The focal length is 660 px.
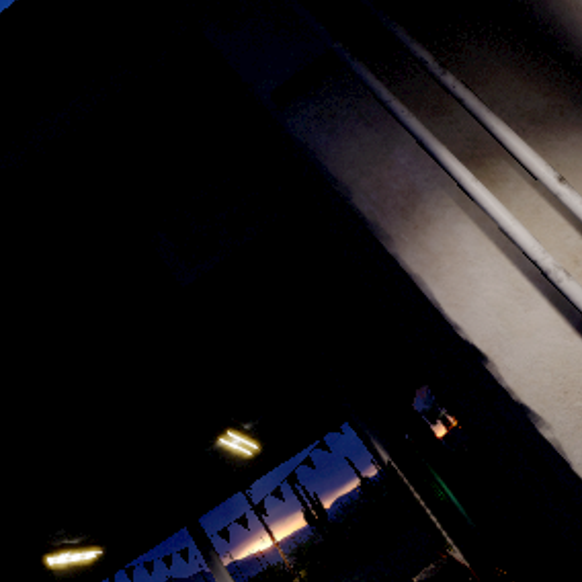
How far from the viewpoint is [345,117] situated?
274 centimetres

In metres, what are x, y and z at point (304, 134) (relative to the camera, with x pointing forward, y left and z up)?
(2.74, -0.03, 0.62)

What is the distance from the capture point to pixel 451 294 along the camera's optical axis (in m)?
2.47

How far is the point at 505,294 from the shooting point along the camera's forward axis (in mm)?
2448

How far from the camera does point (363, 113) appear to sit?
273cm

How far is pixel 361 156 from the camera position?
2679mm

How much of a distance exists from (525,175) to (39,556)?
5729 millimetres

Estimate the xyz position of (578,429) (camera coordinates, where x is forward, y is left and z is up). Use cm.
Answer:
(228, -88, -45)

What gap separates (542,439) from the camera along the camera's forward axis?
234cm

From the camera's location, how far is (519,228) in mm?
2380

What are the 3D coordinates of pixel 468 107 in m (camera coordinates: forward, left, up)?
(2.56, -0.60, 0.65)

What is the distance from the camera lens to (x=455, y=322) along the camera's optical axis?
95.8 inches

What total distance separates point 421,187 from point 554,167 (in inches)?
17.3

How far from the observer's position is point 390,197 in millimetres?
2610
